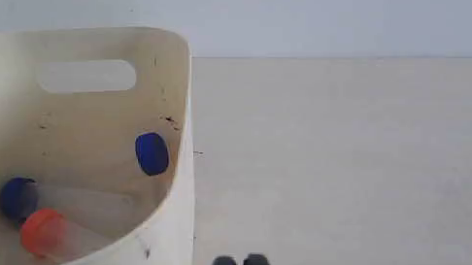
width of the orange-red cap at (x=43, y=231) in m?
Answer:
0.036
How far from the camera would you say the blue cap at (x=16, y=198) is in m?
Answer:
0.390
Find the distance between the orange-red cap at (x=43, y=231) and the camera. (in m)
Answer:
0.360
